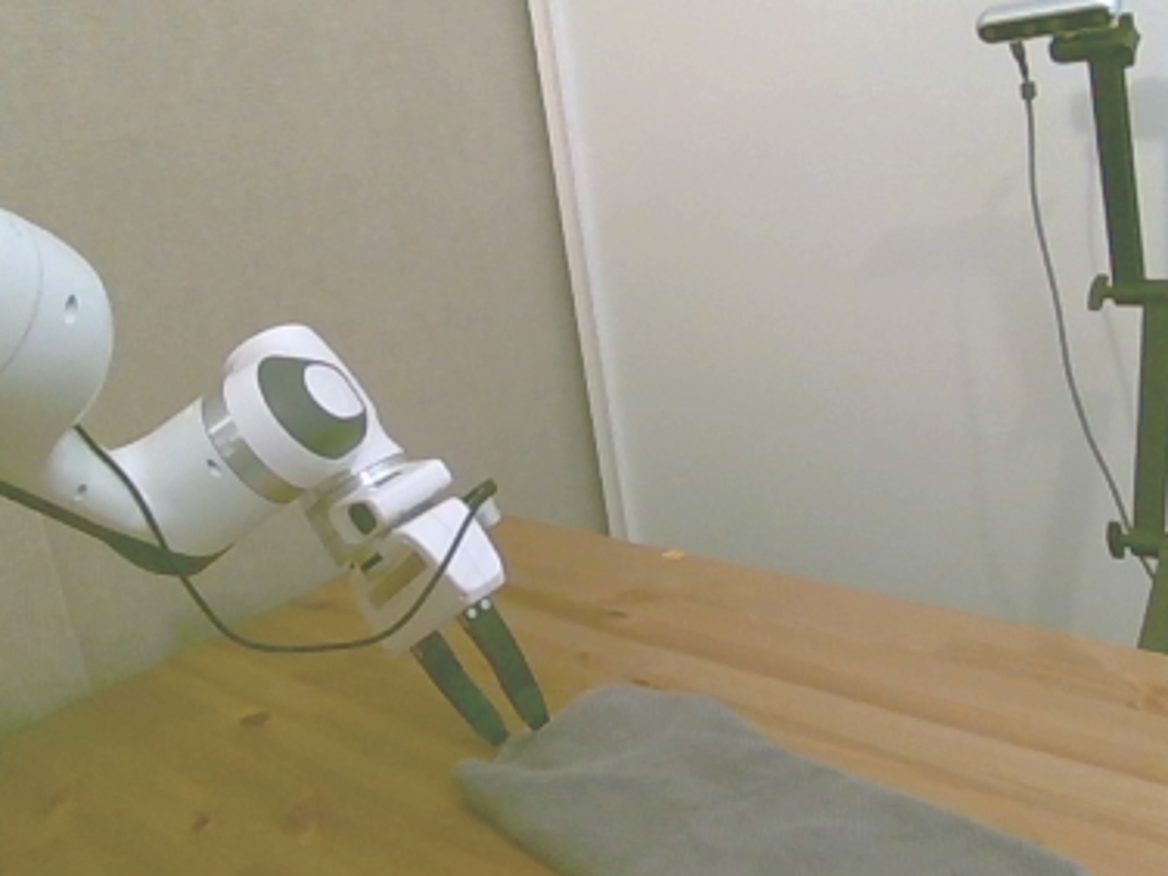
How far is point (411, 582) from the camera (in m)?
0.897
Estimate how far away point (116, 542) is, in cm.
80.2
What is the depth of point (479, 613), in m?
0.871
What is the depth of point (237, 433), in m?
0.804
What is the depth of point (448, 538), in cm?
84.7
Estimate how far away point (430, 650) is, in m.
0.952
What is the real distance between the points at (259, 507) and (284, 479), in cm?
2.9
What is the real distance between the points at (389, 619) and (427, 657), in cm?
4.1
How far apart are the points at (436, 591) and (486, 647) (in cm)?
5.3
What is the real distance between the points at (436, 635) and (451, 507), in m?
0.149
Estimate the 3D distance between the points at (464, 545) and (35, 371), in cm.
31.9
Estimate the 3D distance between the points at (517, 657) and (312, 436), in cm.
21.7
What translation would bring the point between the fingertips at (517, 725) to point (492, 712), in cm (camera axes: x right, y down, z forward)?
-2.4, 0.1, 3.7
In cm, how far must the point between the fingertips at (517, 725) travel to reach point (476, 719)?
4.5
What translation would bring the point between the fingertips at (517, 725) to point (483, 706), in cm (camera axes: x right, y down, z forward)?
-3.1, -0.5, 3.5
